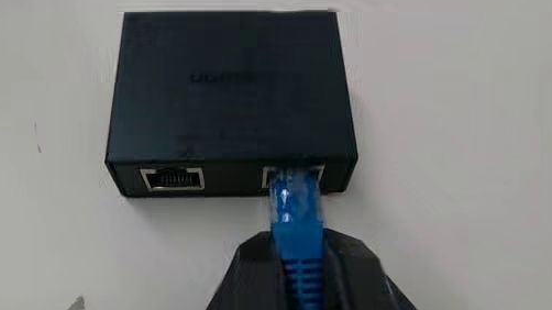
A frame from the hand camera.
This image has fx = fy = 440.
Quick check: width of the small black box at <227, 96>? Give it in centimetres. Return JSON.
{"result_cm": 5.4}
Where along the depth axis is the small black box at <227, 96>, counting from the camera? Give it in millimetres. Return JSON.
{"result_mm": 96}
